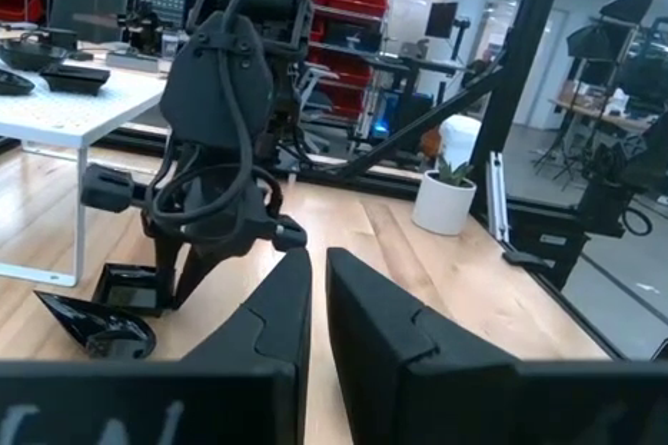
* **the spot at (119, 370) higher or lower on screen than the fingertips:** lower
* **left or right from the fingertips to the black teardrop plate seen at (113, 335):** left
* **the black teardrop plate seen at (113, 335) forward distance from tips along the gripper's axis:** 17.3 centimeters
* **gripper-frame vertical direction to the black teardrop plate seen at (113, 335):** down
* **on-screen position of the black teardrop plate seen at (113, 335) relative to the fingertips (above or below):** below
